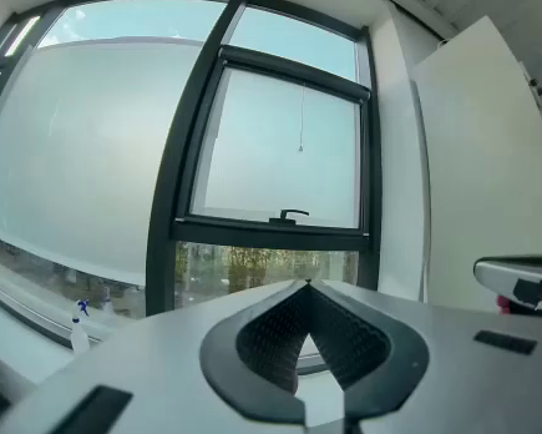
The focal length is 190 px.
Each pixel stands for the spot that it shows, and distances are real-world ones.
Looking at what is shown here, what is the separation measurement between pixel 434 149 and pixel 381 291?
0.669 metres

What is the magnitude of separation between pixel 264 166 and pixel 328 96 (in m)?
0.576

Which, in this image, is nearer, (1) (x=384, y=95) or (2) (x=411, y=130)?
(2) (x=411, y=130)

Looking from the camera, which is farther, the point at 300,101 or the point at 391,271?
the point at 300,101

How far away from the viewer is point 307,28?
896 millimetres

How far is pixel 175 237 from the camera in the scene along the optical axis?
2.301 ft

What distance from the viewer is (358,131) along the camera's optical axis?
2.948 ft

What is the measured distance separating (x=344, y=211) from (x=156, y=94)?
1086 millimetres

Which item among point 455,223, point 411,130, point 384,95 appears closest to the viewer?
point 455,223

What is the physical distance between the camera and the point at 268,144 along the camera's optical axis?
2.757ft

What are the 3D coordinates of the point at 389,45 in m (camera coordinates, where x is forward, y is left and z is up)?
(0.686, -0.657, 1.001)

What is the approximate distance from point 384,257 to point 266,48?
51.34 inches

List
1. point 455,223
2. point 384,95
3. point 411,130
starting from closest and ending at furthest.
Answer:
point 455,223, point 411,130, point 384,95

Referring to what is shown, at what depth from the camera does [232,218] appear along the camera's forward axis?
29.47 inches

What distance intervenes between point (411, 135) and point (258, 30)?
108.8 centimetres

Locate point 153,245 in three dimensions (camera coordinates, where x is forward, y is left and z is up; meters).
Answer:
(0.647, 0.422, -0.107)

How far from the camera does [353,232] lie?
82.3cm

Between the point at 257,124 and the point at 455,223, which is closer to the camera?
the point at 455,223

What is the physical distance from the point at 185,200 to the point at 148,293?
372 mm

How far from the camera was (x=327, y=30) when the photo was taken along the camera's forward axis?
92.4 centimetres

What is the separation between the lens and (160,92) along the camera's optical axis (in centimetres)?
73.0

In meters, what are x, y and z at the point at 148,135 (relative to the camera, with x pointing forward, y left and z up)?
(0.727, 0.546, 0.337)

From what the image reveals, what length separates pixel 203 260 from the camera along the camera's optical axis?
0.799m
